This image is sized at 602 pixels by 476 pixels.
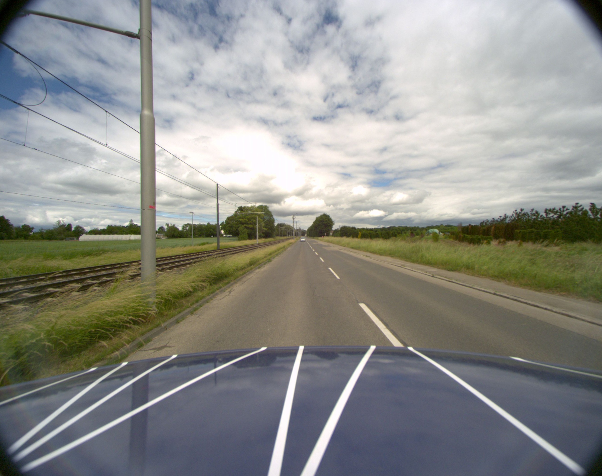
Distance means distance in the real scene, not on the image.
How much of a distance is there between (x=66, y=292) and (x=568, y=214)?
127ft

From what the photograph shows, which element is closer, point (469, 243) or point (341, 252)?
point (341, 252)

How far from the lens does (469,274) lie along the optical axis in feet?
27.3

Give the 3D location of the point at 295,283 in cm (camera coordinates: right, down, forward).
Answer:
(-25, 160, 784)

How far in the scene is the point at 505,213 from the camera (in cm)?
4255

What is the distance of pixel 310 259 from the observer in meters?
16.5

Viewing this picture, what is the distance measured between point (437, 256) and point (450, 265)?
1.24 meters

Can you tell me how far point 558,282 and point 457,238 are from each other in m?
42.1

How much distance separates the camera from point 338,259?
16.1 m

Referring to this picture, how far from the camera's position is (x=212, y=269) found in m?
6.32

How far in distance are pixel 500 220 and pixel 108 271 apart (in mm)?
60836

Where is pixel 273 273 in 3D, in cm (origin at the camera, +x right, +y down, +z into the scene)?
(-136, 161, 1017)

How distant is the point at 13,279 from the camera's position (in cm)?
1045

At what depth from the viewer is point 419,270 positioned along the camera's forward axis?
33.3 feet

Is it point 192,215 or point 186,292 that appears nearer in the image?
point 186,292

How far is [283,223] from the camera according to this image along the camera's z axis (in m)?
67.0

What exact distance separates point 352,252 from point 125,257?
68.2 feet

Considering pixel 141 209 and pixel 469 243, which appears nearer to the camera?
pixel 141 209

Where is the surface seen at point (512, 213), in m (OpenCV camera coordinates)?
(37.47, -4.84, 37.60)

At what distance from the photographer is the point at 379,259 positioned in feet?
49.9

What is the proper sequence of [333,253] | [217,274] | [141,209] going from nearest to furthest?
1. [141,209]
2. [217,274]
3. [333,253]

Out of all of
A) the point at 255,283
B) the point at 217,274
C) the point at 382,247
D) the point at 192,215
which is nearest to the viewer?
the point at 217,274

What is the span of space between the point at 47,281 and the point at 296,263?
38.1ft
